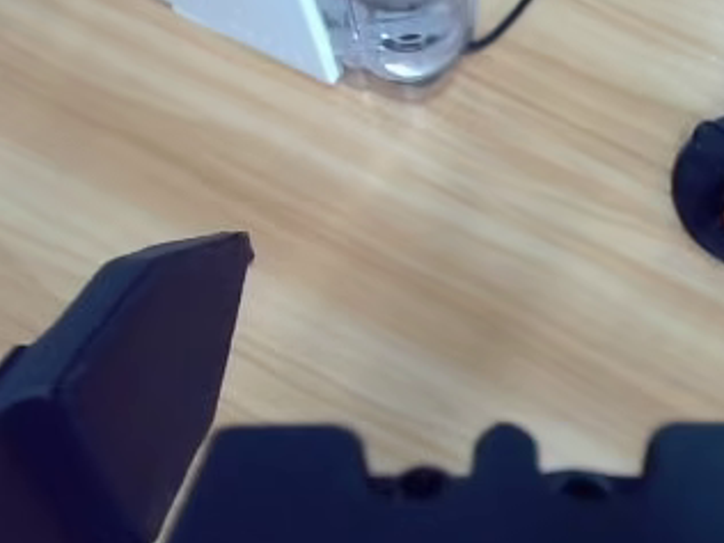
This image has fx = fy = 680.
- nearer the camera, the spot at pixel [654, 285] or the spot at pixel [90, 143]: The spot at pixel [654, 285].
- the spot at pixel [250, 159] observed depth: 46.1 cm.
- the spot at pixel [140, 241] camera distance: 45.5 cm.
